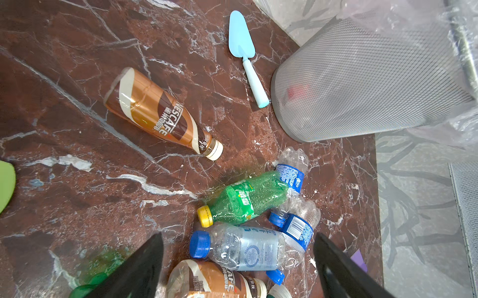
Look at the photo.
Does the brown coffee bottle measure wider than 9 cm across? Write 1 for yes and 0 for no.
0
Could you estimate how far the brown coffee bottle is from the camera in centimetres? A rough figure will do. Digits only.
21
